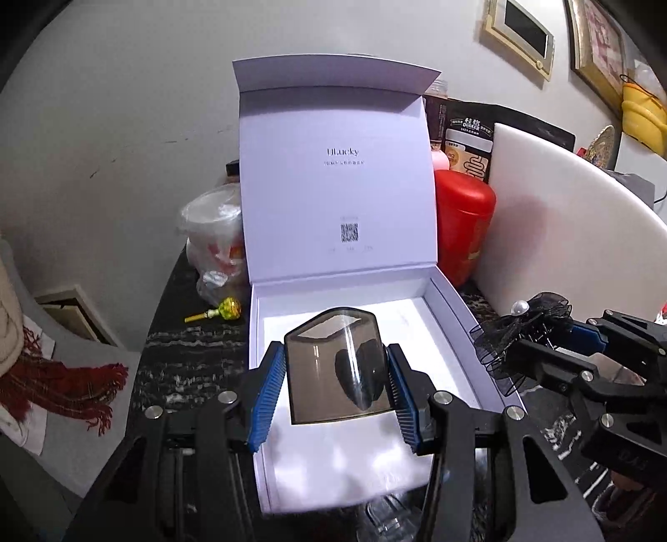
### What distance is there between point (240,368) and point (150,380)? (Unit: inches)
Just about 4.7 inches.

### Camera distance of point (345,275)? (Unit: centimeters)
I'd say 28.6 centimeters.

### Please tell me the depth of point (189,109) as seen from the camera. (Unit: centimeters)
Looks like 31.1 centimeters.

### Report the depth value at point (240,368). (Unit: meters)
Approximately 0.255 meters.

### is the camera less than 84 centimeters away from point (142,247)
Yes

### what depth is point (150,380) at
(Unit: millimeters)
About 229 millimeters from the camera.

